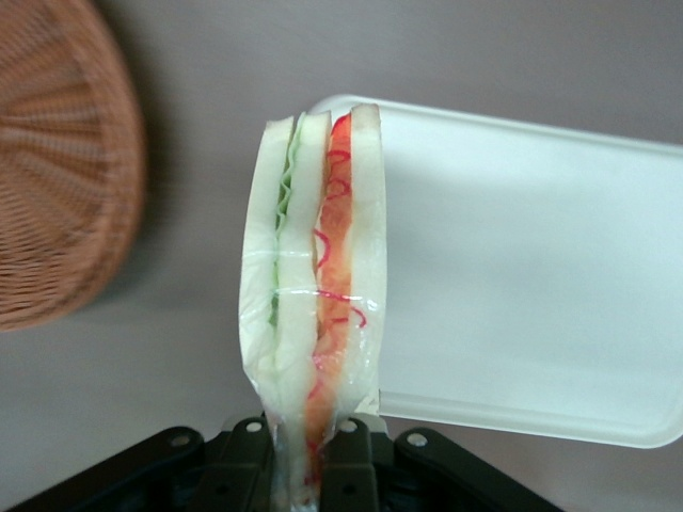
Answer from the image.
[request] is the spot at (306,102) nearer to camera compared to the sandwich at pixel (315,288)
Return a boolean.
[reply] false
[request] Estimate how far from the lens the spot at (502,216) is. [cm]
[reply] 31.5 cm
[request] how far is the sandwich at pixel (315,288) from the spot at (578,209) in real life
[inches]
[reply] 10.3 in
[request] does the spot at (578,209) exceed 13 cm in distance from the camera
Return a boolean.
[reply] true
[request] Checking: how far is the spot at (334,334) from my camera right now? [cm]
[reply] 12.9 cm
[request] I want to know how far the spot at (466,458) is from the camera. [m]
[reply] 0.101 m
